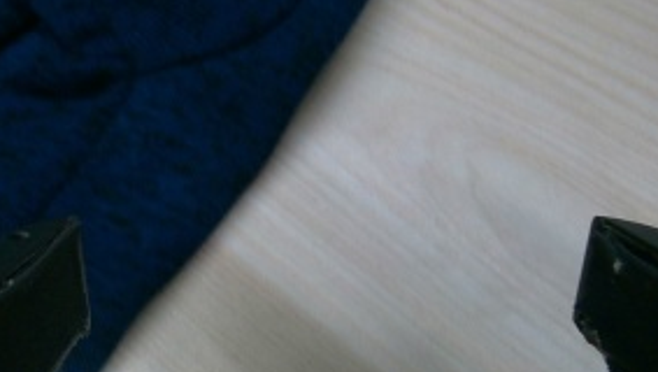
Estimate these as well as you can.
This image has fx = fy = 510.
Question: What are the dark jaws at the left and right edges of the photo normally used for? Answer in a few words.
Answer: Gripping and picking up objects

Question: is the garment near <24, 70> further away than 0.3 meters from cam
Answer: No

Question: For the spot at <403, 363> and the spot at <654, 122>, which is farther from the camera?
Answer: The spot at <654, 122>, by depth.

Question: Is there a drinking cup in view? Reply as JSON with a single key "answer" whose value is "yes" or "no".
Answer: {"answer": "no"}

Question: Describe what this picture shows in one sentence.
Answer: A dark blue piece of fabric lies on a pale wood-grain surface, with two dark gripper fingers showing at the lower left and right edges.

